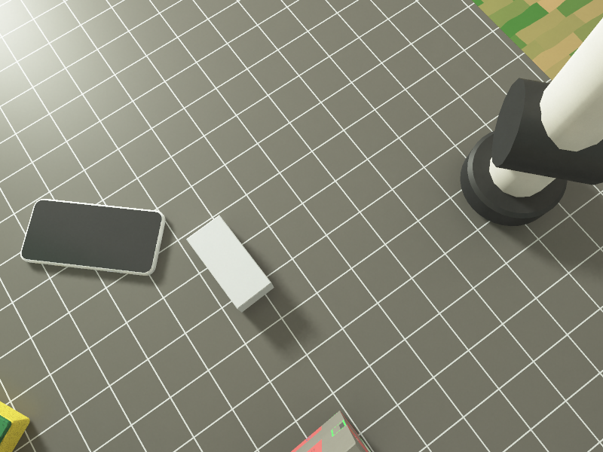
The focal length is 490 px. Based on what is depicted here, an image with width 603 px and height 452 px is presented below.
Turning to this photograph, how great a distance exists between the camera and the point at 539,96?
38.5 cm

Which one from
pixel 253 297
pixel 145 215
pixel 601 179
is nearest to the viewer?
pixel 601 179

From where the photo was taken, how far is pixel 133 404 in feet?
1.569

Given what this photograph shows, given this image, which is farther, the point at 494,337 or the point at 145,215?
the point at 145,215

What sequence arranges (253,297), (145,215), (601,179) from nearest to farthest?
(601,179) < (253,297) < (145,215)

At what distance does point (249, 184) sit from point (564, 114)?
310 millimetres

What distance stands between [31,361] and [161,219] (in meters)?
0.191

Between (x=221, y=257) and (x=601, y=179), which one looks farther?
(x=221, y=257)

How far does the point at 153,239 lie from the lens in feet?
1.696

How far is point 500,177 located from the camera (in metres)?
0.476

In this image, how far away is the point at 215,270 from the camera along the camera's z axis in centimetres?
48.4

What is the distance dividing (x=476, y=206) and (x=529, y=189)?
0.182 feet

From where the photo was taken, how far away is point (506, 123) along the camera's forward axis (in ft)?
1.388

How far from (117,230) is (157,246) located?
0.157ft

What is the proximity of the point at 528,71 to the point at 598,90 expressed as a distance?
275 mm

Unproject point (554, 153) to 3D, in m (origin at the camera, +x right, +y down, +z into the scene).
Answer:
(0.201, -0.058, 0.389)

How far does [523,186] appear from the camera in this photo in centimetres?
46.3

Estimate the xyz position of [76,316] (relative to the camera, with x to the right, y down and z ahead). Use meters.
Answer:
(-0.232, 0.093, 0.505)

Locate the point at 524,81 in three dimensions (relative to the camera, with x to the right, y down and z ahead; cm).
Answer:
(18.0, -11.6, 39.6)

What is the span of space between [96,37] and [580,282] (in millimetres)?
615

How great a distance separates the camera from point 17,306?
510mm

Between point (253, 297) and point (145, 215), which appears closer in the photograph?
point (253, 297)

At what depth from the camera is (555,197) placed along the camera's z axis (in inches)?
19.12
